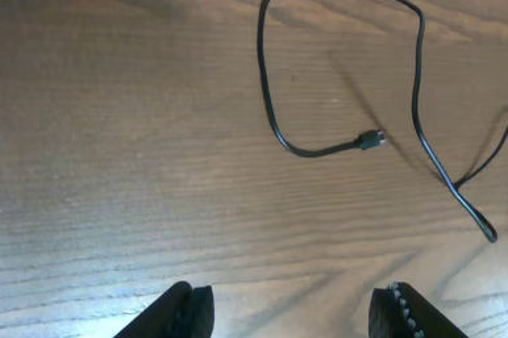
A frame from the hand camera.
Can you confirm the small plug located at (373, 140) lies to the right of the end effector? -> yes
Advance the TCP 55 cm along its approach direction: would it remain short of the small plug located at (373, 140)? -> no
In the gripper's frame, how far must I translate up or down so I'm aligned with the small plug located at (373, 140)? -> 6.3 cm down
